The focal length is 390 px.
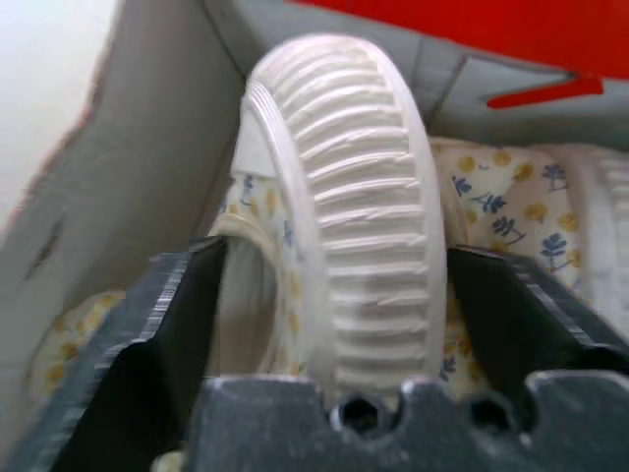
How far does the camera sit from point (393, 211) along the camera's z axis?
0.224 ft

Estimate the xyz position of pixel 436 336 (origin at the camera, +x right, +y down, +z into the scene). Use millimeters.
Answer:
(22, 18, 69)

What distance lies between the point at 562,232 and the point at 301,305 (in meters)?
0.069

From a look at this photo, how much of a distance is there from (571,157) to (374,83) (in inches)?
2.45

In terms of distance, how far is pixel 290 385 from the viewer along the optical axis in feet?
0.174

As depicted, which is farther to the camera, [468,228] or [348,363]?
[468,228]

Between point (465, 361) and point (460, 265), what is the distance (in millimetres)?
24

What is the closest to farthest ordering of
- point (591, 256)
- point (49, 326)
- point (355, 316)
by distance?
point (355, 316) → point (591, 256) → point (49, 326)

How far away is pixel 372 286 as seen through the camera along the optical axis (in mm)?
67

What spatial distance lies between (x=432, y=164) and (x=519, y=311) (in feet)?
0.100

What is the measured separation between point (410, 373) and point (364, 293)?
0.016m

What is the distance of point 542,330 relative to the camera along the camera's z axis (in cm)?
6.4

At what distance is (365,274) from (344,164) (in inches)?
0.80

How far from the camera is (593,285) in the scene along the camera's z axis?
88 mm

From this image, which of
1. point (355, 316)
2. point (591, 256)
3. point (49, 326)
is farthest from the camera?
point (49, 326)

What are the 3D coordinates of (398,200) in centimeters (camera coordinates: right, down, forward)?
(1.5, -0.6, 6.9)

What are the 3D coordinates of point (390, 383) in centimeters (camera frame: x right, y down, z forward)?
(1.3, 2.5, 6.6)

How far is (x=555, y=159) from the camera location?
103 millimetres

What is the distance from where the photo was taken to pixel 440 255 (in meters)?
0.069

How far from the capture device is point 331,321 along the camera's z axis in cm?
6.7

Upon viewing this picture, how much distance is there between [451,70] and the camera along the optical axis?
0.356ft

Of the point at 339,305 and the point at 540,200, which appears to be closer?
the point at 339,305

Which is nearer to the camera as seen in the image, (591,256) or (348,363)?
(348,363)
